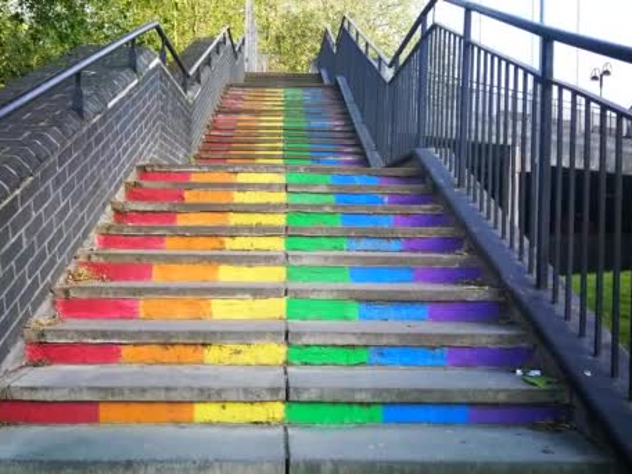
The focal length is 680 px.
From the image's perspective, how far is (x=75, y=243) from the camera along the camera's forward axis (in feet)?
12.0

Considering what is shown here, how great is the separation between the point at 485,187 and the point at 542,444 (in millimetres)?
2238

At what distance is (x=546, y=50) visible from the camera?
3.21m

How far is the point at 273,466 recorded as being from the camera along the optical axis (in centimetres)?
227

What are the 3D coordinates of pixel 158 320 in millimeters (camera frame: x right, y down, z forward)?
(-766, 408, 3280)

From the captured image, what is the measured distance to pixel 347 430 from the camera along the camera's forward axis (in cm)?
259

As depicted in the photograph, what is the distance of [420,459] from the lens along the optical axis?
2.33 meters

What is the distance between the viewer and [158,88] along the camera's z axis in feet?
19.4

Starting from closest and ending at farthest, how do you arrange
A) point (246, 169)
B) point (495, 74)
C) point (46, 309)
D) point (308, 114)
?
point (46, 309)
point (495, 74)
point (246, 169)
point (308, 114)

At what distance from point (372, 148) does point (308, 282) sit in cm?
490

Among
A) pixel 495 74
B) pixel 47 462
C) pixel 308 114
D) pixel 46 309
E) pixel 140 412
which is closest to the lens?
pixel 47 462

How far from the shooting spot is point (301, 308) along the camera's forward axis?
340 centimetres

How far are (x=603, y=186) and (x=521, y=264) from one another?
0.75m

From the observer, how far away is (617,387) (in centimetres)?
255

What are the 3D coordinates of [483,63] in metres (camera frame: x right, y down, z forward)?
(0.99, -1.03, 4.10)

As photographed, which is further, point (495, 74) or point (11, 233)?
point (495, 74)

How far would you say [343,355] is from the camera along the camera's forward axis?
10.0 ft

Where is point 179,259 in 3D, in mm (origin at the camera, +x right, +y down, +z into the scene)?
(-751, 126, 3715)

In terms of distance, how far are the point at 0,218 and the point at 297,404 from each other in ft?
4.64

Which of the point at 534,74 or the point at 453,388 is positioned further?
the point at 534,74

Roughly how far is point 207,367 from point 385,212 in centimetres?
193

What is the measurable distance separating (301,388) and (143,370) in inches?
27.8

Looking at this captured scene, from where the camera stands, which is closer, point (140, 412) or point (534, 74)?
point (140, 412)
